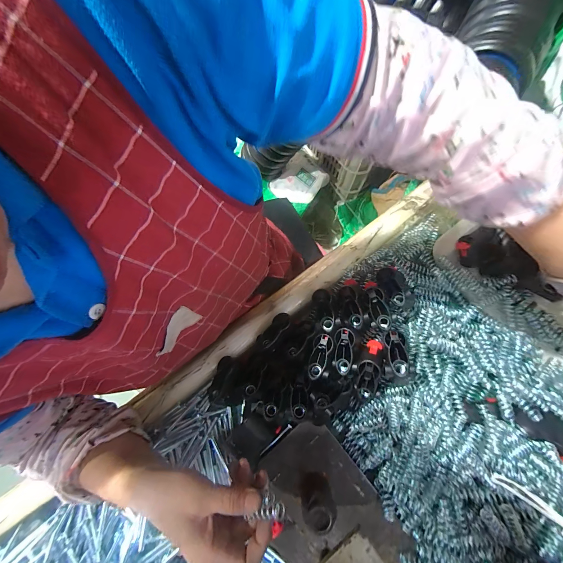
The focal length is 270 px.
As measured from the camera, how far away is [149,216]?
195 millimetres

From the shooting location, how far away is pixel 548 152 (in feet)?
0.653

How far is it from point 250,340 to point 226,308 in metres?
0.063

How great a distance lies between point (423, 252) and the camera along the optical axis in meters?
0.455

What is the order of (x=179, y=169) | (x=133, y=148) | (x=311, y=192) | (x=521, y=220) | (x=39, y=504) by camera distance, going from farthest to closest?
(x=311, y=192), (x=39, y=504), (x=521, y=220), (x=179, y=169), (x=133, y=148)

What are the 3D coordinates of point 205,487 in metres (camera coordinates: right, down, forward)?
(-0.072, 0.195, 0.251)

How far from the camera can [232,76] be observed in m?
0.161

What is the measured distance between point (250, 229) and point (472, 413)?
381 millimetres

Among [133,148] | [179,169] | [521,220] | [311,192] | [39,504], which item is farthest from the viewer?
[311,192]

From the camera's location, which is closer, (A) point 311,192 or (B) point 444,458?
(B) point 444,458

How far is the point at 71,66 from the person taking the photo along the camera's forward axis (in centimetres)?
13.4

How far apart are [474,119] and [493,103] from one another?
0.058ft

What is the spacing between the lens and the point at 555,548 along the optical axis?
0.300 metres

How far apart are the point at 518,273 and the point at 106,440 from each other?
1.961 feet

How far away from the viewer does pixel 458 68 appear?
0.623 ft

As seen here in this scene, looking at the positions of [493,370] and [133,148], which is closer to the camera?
[133,148]

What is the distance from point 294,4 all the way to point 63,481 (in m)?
0.465

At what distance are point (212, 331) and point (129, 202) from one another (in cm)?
23.0

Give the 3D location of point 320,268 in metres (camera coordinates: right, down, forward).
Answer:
(0.064, -0.021, 0.436)

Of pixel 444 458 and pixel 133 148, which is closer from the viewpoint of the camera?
pixel 133 148

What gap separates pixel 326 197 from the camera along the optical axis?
951mm

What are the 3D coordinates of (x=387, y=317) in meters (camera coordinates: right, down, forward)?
(0.147, 0.050, 0.367)

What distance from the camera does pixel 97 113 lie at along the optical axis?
0.489ft
